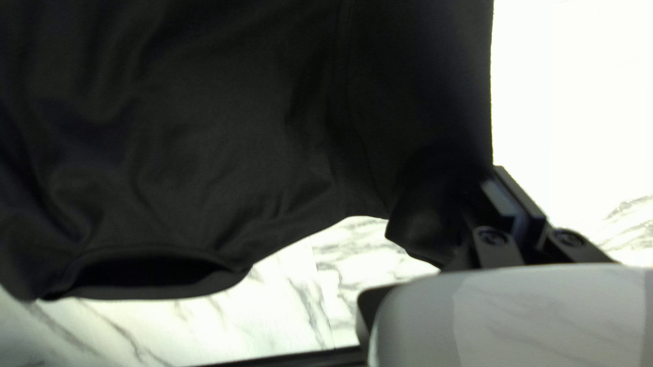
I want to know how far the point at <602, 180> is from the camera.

About 298 mm.

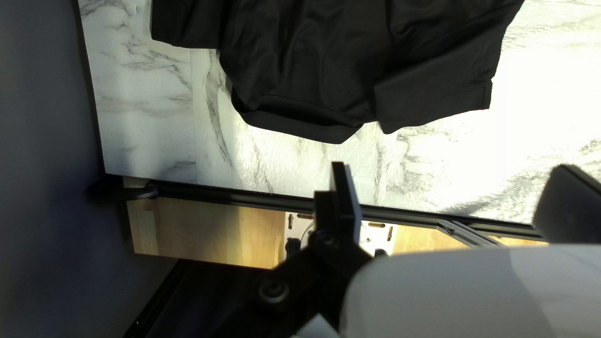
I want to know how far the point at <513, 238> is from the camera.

About 535 mm.

